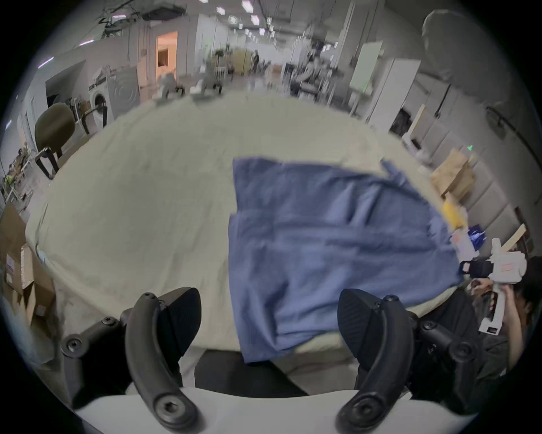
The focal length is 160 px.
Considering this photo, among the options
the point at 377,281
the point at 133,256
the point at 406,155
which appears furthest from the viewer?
the point at 406,155

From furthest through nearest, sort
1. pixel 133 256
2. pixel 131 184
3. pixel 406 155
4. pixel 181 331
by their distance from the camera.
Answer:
pixel 406 155
pixel 131 184
pixel 133 256
pixel 181 331

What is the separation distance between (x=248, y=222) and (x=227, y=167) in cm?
13.0

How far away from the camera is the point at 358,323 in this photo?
69mm

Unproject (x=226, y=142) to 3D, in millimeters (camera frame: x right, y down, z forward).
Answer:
(-103, -173, 332)

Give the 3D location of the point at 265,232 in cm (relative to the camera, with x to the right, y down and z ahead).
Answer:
(-0.7, 1.9, 20.7)

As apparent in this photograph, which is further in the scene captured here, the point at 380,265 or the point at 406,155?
the point at 406,155

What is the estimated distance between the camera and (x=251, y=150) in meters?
0.326

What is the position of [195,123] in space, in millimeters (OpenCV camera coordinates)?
(-221, -275, 381)

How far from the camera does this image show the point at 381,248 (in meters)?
0.225

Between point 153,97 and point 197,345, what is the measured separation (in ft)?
3.192

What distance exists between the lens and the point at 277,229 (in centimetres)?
21.2

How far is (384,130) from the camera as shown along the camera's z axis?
2.179 meters

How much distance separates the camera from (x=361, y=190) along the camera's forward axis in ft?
1.001

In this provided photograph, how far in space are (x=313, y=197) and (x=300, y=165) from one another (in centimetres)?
8.8

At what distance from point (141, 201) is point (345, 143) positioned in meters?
0.591

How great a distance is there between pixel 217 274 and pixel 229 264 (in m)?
0.019

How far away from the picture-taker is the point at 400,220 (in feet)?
0.938

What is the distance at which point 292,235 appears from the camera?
20.9cm

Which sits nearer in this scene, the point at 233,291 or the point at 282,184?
the point at 233,291

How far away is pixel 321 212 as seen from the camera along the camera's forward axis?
9.67 inches

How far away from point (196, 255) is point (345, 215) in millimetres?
227

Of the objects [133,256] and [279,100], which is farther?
[279,100]
